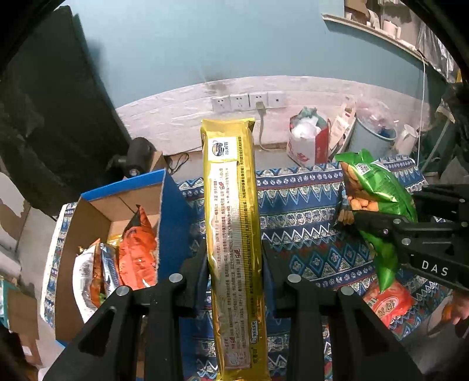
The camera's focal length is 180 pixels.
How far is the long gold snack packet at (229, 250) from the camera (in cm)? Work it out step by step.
Real size ~ 3.1 cm
Endpoints: (206, 252), (261, 248)
Size in the image = sqrt((261 - 206)**2 + (252 - 248)**2) = 55 px
Depth = focal length * real size / size in the image = 180 * 3.1 / 55 = 10.1 cm
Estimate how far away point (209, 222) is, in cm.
10.3
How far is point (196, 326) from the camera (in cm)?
21.2
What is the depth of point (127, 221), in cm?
35.2
